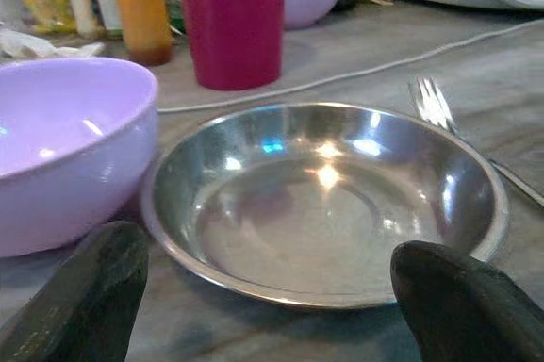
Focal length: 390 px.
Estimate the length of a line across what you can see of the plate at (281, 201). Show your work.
Physical size ≈ 15.0 cm
Edge pixels: (142, 189), (507, 221)
Size in the image = √((507 - 142)² + (221 - 189)²) = 366 px
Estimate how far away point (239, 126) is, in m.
0.227
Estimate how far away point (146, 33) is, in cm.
38.7
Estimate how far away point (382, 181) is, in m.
0.209
